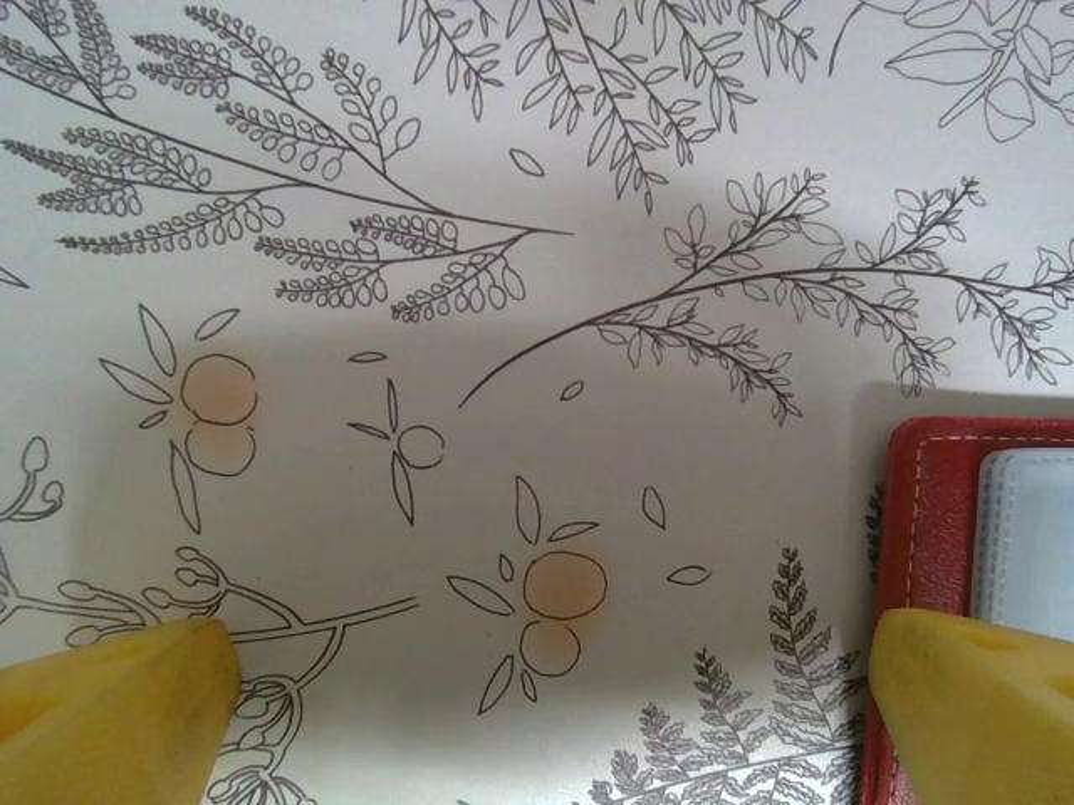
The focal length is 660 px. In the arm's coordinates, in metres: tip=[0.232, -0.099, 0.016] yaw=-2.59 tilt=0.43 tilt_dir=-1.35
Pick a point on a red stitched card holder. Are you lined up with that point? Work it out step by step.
Red stitched card holder: pixel (937, 453)
Going straight down, the gripper lands at: (549, 625)
Gap right in the picture ≈ 0.060 m
Gap up in the picture ≈ 0.025 m
Picture right, in the arm's axes = (cos(yaw), sin(yaw)) = (cos(-2.59), sin(-2.59)) = (-0.852, -0.524)
Picture up, in the arm's axes = (-sin(yaw), cos(yaw)) = (0.524, -0.852)
Move = gap right · picture right + gap up · picture up = 0.060 · (-0.852, -0.524) + 0.025 · (0.524, -0.852) = (-0.038, -0.053) m
Goal = tip + move = (0.232, -0.099) + (-0.038, -0.053) = (0.194, -0.152) m
Length of the move = √((-0.038)² + (-0.053)²) = 0.065 m
Lined up (within 0.02 m)? 0.065 ≥ 0.02, so no
